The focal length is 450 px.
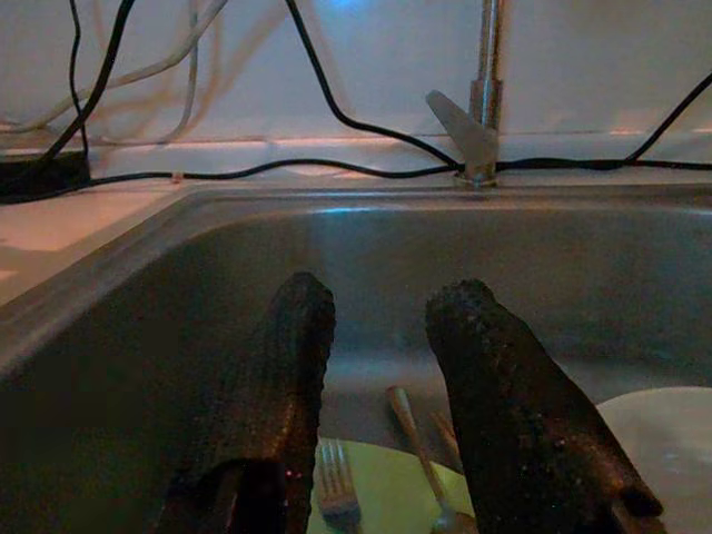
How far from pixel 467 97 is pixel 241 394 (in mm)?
415

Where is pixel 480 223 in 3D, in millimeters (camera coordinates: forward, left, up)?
(368, -104, 32)

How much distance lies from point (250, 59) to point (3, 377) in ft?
1.13

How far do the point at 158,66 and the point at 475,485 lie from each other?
0.41 m

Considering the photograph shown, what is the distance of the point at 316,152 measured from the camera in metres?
0.45

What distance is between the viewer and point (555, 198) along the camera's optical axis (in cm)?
36.4

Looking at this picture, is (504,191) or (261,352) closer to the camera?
(261,352)

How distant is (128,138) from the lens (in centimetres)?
46.6

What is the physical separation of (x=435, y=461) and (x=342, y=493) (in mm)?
76

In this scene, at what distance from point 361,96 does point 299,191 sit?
0.384 feet

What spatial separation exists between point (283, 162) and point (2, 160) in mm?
274

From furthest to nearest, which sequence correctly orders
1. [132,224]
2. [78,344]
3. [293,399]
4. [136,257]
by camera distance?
[132,224], [136,257], [78,344], [293,399]

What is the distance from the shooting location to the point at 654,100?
412mm

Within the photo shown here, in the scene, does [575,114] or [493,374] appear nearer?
[493,374]

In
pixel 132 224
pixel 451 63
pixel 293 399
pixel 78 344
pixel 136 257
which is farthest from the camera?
pixel 451 63

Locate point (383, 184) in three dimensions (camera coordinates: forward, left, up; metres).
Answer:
(0.425, -0.027, 0.074)

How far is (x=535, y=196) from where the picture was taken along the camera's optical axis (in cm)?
36.8

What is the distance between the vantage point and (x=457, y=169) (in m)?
0.42

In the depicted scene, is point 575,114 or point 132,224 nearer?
point 132,224

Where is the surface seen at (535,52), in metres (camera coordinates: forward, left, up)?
(0.402, -0.165, 0.190)

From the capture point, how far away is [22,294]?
234 millimetres

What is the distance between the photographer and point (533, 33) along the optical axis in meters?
0.40

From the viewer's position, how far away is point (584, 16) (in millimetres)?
388
